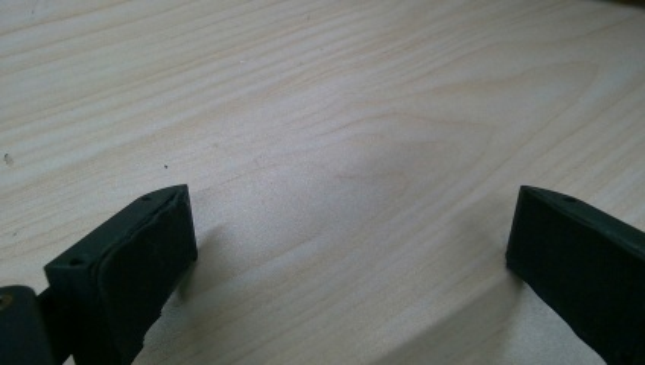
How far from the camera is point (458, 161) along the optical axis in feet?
0.37

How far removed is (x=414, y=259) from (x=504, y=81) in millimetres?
82

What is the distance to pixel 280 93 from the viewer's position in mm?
125

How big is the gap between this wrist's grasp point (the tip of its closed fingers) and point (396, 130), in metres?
0.03

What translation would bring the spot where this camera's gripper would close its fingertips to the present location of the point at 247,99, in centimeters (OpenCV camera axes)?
(-3.8, -3.9, 1.0)

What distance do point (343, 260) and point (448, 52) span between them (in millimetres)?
96

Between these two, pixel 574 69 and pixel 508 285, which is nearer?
pixel 508 285

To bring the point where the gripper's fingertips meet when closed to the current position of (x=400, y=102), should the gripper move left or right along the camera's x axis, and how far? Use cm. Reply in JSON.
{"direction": "right", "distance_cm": 2.0}

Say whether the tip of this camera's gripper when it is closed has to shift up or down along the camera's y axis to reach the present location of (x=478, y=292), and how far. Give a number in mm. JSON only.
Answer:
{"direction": "down", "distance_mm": 24}

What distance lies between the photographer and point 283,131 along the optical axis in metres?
0.12

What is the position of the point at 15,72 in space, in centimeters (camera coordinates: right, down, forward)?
(-12.1, -4.4, 13.0)

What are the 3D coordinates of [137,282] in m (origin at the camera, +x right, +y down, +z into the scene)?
(-0.036, 0.019, 0.064)

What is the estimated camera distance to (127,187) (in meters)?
0.11

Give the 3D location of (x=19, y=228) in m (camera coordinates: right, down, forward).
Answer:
(-0.094, 0.014, 0.101)

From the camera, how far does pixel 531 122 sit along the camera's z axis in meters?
0.12

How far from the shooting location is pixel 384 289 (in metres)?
0.09

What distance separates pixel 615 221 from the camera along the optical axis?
0.07 m

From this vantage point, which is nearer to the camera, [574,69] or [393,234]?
[393,234]

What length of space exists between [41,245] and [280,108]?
0.284 feet

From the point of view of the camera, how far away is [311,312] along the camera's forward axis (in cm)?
9.1

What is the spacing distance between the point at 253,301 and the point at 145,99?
86 mm

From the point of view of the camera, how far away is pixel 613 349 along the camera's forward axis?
63 millimetres

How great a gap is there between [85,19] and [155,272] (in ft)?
0.44

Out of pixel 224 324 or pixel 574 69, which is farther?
pixel 574 69

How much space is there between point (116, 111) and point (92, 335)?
0.298 ft

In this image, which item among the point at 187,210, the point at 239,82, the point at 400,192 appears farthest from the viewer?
the point at 239,82

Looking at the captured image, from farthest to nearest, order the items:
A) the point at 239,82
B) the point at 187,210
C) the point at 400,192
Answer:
the point at 239,82 > the point at 400,192 > the point at 187,210
